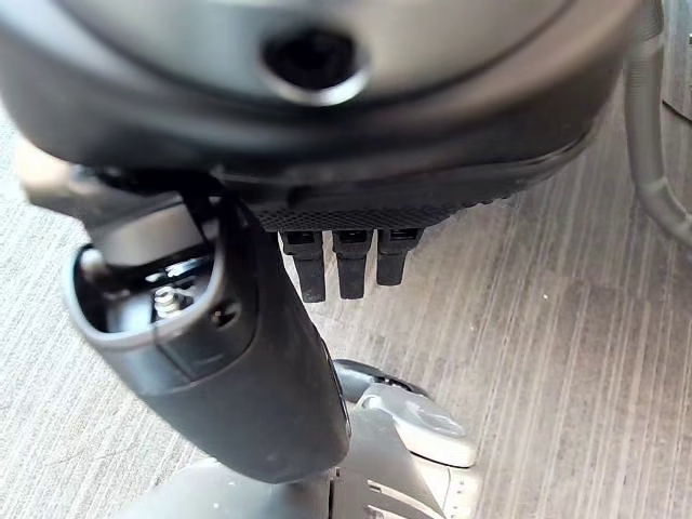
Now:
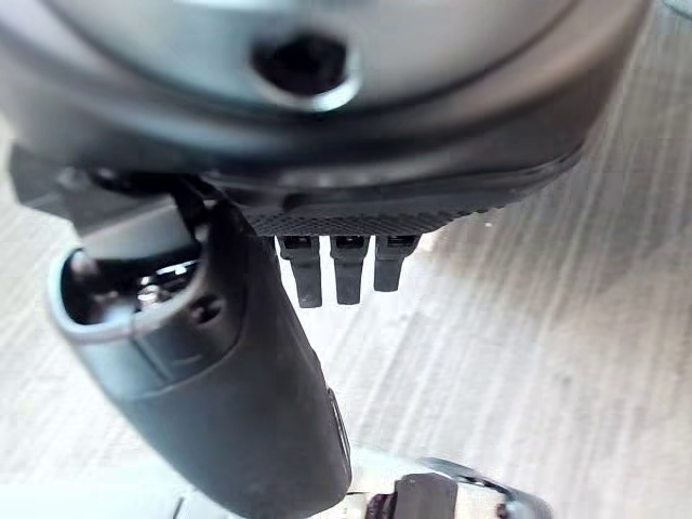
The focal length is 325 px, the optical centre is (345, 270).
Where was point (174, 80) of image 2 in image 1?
moved
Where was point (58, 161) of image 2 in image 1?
moved
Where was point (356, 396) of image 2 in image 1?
hidden
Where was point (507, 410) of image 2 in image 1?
hidden
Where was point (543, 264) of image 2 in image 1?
hidden
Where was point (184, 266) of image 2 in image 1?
moved
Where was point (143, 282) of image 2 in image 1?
moved
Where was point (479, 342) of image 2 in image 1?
hidden
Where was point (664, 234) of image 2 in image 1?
hidden
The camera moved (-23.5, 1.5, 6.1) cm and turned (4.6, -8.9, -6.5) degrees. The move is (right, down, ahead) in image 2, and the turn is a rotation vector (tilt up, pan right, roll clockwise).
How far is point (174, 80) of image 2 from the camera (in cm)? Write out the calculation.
Same point in image 1: it moved, so can't triangulate
Estimated depth ≈ 4.6 cm
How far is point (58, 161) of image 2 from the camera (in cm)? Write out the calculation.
Same point in image 1: it moved, so can't triangulate
Estimated depth ≈ 5.5 cm
